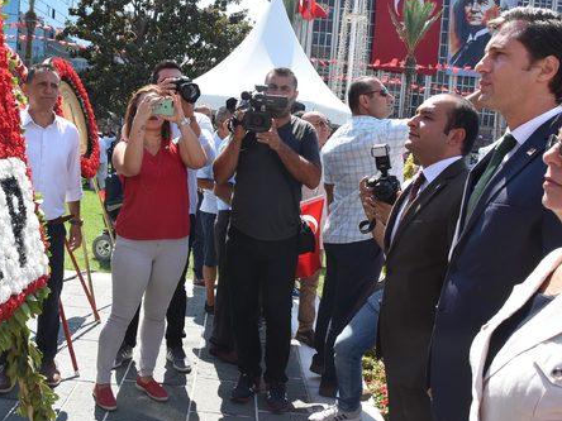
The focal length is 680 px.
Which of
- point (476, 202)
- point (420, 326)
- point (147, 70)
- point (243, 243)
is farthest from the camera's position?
point (147, 70)

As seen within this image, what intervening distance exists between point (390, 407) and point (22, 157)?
6.13ft

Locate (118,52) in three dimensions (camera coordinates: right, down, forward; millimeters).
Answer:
(-6449, -6273, 26740)

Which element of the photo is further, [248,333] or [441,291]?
[248,333]

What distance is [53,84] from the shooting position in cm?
447

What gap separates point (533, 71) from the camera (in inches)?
93.6

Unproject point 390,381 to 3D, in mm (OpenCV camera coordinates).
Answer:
(470, 734, 2956)

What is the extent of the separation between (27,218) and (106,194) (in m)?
3.05

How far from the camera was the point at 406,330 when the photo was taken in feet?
9.36

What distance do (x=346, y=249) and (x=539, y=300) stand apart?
287 centimetres

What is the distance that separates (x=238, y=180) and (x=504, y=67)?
227 cm

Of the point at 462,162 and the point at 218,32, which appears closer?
the point at 462,162

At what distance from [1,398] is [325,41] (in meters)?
76.8

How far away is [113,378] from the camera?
181 inches

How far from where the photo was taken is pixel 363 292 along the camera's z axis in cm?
453

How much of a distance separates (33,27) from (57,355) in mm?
28096

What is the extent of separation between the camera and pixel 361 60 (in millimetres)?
26692

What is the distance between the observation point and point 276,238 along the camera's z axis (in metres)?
4.30

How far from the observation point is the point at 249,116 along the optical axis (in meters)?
4.13

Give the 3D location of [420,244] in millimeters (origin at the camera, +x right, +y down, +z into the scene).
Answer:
(570, 139, 2806)

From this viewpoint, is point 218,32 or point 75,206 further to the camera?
point 218,32

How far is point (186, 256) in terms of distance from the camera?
4361 millimetres

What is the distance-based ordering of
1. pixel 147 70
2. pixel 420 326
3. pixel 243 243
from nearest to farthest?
pixel 420 326
pixel 243 243
pixel 147 70
